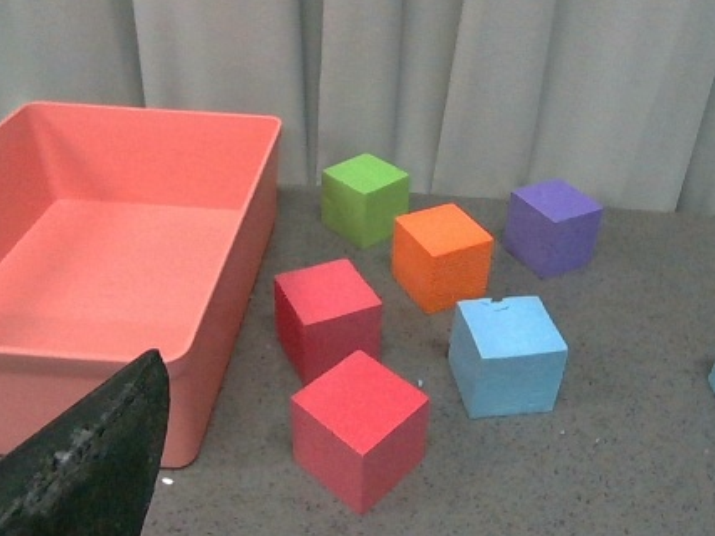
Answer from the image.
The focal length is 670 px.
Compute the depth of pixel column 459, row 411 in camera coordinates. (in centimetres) 47.1
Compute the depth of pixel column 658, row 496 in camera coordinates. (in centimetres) 41.6
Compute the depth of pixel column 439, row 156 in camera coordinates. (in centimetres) 69.6
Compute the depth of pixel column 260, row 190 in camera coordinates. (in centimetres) 55.0
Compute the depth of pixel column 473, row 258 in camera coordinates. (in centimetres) 54.5
